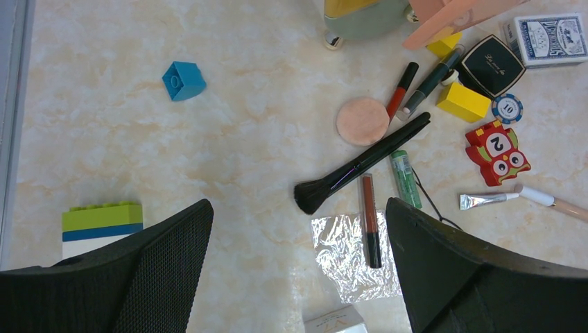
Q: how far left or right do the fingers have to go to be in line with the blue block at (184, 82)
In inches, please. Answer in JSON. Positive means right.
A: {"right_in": -4.8}
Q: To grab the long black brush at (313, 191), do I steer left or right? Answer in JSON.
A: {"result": "right"}
